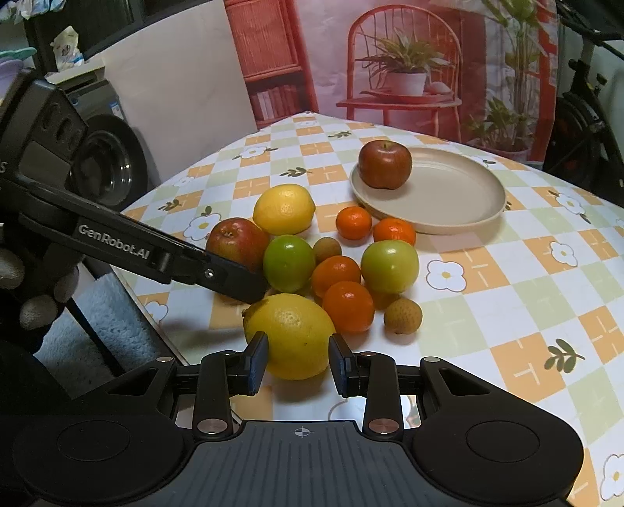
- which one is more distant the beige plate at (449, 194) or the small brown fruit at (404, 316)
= beige plate
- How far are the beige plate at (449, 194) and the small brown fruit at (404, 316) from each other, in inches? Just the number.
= 8.2
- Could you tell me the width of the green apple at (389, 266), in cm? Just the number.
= 4.6
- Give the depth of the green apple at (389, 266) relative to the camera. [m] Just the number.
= 0.211
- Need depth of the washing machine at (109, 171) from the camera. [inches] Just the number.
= 40.8
